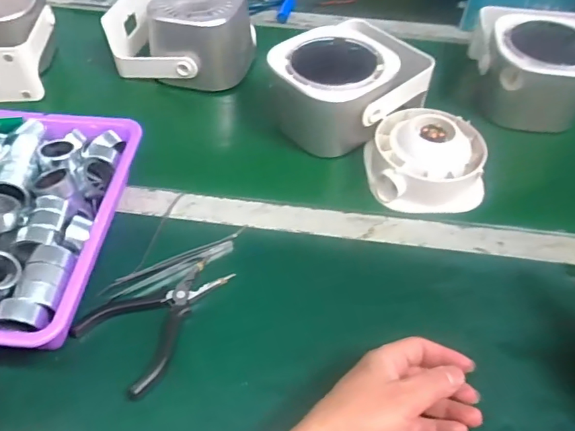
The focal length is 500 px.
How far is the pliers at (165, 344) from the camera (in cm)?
48.2
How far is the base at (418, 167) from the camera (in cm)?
60.2
